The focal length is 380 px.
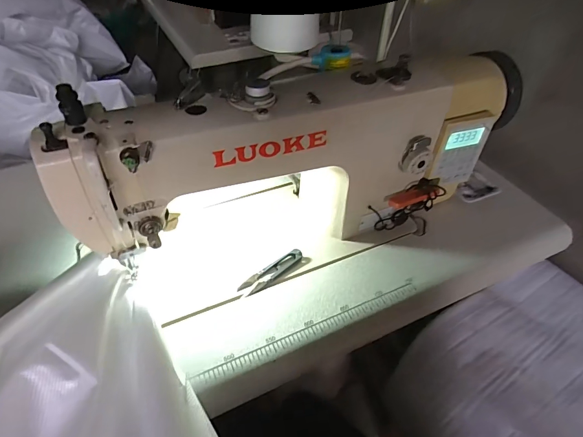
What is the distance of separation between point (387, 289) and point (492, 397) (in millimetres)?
273

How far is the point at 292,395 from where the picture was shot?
23.72 inches

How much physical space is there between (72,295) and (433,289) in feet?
1.444

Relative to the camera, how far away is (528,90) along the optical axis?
927 millimetres

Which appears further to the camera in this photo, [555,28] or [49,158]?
[555,28]

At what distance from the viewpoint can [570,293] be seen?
730 mm

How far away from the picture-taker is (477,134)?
0.512 meters

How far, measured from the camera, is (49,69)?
101.4cm

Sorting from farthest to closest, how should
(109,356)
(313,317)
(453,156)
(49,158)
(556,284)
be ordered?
1. (556,284)
2. (453,156)
3. (313,317)
4. (109,356)
5. (49,158)

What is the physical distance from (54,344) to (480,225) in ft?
1.894

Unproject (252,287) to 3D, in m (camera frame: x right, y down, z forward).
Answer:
(-0.051, 0.090, 0.493)

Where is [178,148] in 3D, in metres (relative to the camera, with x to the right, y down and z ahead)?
(-0.107, -0.067, 0.361)

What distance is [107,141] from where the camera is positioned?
337 mm

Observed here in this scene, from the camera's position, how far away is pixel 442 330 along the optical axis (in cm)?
66.0

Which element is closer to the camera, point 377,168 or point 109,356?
point 109,356

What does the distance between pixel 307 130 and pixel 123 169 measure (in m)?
0.188

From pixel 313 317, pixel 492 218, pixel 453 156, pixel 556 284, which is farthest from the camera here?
pixel 556 284

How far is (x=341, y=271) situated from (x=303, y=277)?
0.053m

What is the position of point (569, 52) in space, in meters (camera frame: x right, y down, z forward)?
(0.591, -0.354, 0.803)

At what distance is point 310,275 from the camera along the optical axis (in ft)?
1.683

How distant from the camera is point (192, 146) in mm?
366

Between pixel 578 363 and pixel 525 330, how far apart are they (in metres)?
0.099

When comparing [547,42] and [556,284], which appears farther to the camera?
[547,42]
